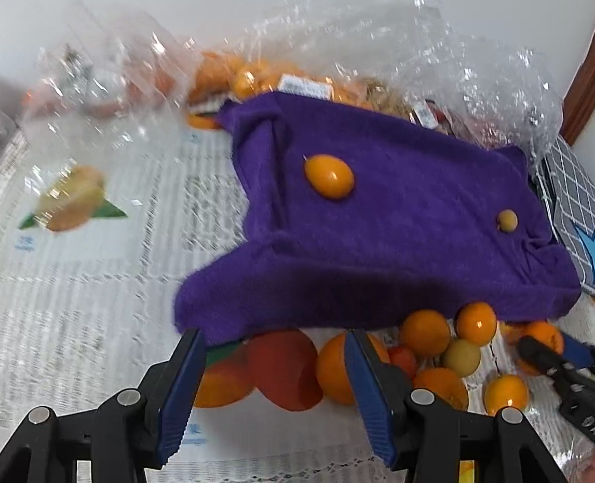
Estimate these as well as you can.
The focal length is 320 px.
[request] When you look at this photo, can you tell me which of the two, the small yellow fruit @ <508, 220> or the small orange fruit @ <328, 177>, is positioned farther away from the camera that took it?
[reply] The small yellow fruit.
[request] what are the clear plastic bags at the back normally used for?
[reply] holding or carrying items
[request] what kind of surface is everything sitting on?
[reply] a light printed covering with fruit pictures
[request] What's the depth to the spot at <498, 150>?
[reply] About 36.6 cm from the camera.
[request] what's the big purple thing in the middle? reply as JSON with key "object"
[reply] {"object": "cloth"}
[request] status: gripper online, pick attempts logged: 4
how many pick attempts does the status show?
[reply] The status shows 4 pick attempts.
